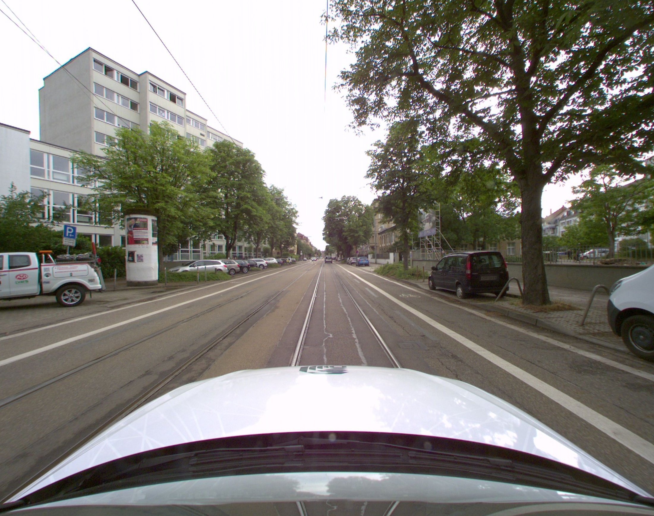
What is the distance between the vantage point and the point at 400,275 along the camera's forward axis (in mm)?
20093

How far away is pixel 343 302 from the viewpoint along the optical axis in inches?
376

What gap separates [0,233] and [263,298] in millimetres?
11645

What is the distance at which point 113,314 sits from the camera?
8390 millimetres

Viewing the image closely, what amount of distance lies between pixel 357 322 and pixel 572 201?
1887 inches

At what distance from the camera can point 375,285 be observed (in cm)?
1550

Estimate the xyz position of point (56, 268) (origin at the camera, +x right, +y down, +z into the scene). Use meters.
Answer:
(-9.00, 0.36, 9.31)

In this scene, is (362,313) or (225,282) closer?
(362,313)

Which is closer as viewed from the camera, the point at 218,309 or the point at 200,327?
the point at 200,327

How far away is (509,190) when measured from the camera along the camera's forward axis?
10.5 m

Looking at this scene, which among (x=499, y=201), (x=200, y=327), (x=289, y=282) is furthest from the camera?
(x=289, y=282)

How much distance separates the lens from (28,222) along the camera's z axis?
12864 mm

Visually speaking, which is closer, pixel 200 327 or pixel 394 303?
pixel 200 327

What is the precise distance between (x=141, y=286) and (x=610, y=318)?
1806cm

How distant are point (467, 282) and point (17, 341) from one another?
12.5 metres

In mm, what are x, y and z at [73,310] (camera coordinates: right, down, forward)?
(-8080, 1664, 8945)

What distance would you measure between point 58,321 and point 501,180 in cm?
1458

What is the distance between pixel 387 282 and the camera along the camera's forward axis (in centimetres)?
1774

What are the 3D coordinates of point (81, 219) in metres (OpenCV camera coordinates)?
(-24.02, -3.75, 27.43)

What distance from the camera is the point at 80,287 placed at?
1008 cm

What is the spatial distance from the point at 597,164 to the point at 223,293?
13061 millimetres

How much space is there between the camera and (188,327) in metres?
6.34

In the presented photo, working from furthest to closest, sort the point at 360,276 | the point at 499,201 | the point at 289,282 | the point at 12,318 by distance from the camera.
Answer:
the point at 360,276
the point at 289,282
the point at 499,201
the point at 12,318
